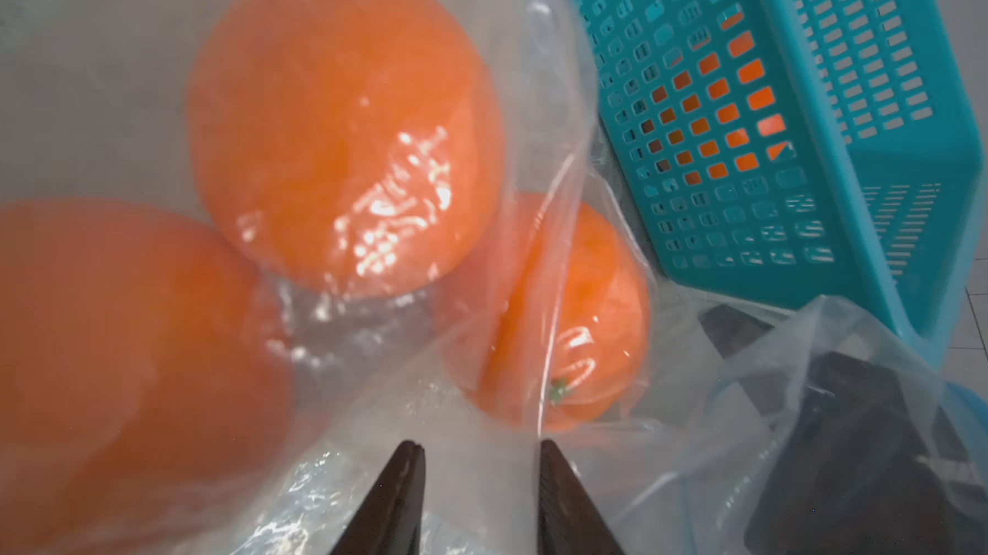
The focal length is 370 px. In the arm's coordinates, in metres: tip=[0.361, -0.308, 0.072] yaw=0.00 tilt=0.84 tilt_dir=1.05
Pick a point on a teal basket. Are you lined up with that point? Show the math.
Teal basket: pixel (788, 119)
Going straight down, the gripper lands at: (412, 408)
Gap right in the picture ≈ 0.109 m
Gap up in the picture ≈ 0.099 m
Picture right, in the arm's axes = (cos(yaw), sin(yaw)) = (cos(0.00), sin(0.00)) = (1.000, 0.000)
Picture up, in the arm's axes = (-sin(yaw), cos(yaw)) = (0.000, 1.000)
Move = gap right × picture right + gap up × picture up = 0.109 × (1.000, 0.000) + 0.099 × (0.000, 1.000) = (0.109, 0.099) m
Target = tip + move = (0.361, -0.308) + (0.109, 0.099) = (0.470, -0.209) m
Distance to move = √(0.109² + 0.099²) = 0.147 m
Lined up (within 0.02 m)? 0.147 ≥ 0.02, so no
